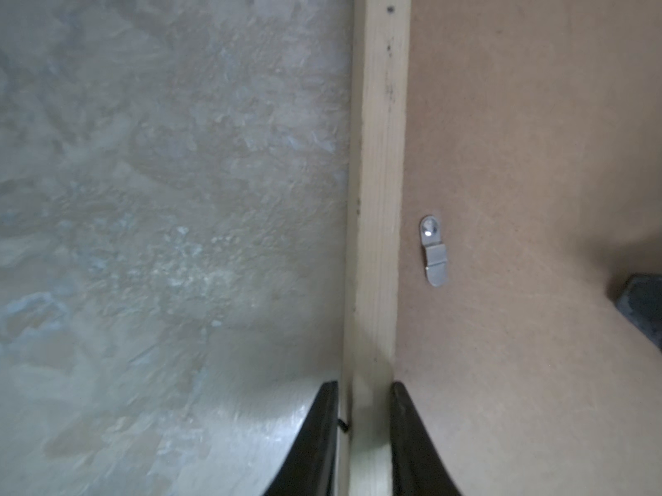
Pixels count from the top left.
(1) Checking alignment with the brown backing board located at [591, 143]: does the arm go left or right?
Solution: It's right for the brown backing board located at [591, 143].
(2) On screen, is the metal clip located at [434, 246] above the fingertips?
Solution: Yes.
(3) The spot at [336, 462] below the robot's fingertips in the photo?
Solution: Yes.
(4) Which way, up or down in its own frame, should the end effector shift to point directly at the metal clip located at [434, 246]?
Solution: To aim directly at the metal clip located at [434, 246], the end effector must shift, in its own frame, up.
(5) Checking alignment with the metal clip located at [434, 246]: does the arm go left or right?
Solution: It's right for the metal clip located at [434, 246].
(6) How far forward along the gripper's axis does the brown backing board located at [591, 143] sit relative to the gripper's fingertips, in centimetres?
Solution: 4.4 cm forward.
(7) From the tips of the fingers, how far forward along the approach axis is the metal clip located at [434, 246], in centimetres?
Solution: Looks like 2.7 cm.
